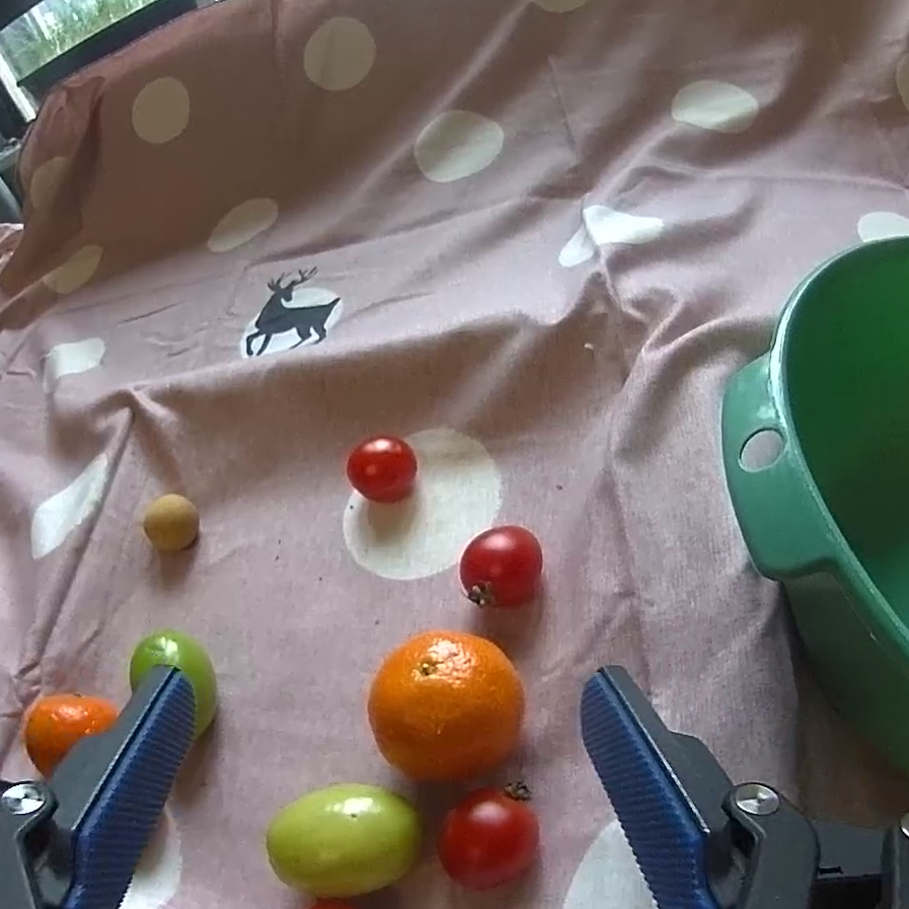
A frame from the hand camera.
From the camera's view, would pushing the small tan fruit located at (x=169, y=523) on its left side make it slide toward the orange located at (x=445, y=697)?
yes
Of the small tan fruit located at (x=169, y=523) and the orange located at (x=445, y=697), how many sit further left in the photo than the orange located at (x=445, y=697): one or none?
one
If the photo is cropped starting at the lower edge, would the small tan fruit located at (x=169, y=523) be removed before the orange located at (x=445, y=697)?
no
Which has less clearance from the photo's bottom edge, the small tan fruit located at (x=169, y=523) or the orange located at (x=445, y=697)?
the orange
